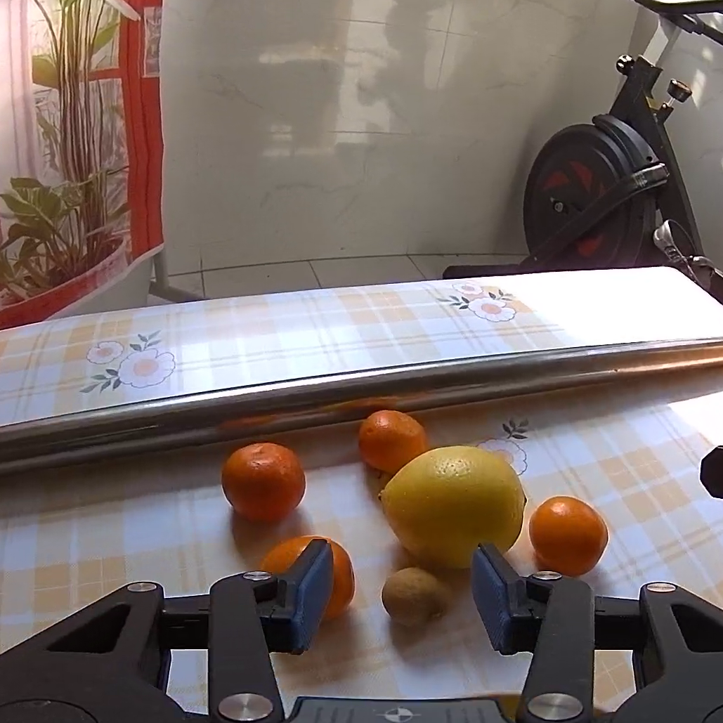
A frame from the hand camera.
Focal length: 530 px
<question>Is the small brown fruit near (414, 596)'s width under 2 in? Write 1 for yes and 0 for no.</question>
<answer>1</answer>
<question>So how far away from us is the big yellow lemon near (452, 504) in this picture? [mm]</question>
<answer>The big yellow lemon near (452, 504) sits about 213 mm away.</answer>
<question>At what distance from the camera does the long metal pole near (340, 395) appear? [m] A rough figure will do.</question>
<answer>The long metal pole near (340, 395) sits about 0.28 m away.</answer>
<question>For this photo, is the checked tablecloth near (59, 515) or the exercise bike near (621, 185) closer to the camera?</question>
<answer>Looks like the checked tablecloth.</answer>
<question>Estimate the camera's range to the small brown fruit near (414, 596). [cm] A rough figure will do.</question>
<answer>Close to 21 cm.</answer>
